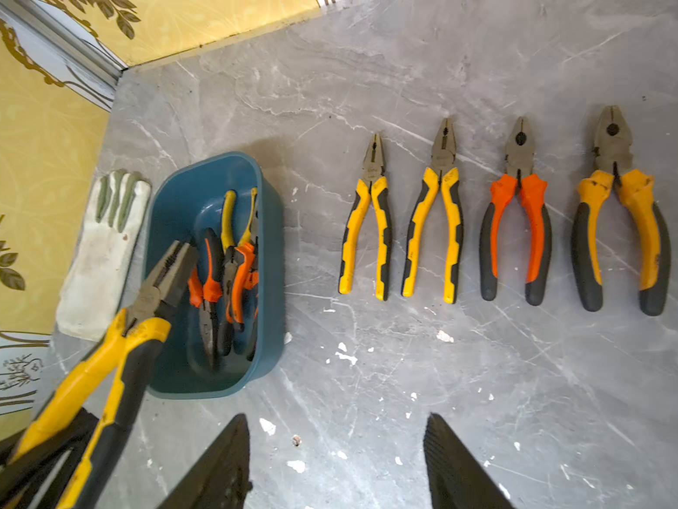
Query: Where is the dark teal storage box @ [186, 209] left-right relative to the gripper fingers, and how far? Answer in a sentence.
Result: Measured sideways from the fingers, the position of the dark teal storage box is 19.0 centimeters to the left.
Query: How far is it, along the gripper's heading, from the fingertips to the pliers @ [615, 173]? Answer in a sentence.
Result: Along where the gripper points, the separation between its tips and the pliers @ [615, 173] is 18.9 centimeters.
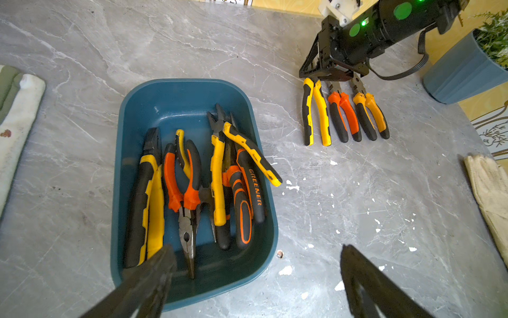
Query: Where is the dark teal storage box @ [172, 104] left-right relative to the gripper fingers, and how far? Answer in a sentence.
Result: Measured sideways from the fingers, the position of the dark teal storage box @ [172, 104] is 12.6 centimeters to the left.
Query: How far is it, along the gripper's heading, from the fingertips to the dark teal storage box @ [172, 104]? Answer in a sentence.
Result: Along where the gripper points, the separation between its tips and the dark teal storage box @ [172, 104] is 20.8 centimeters.
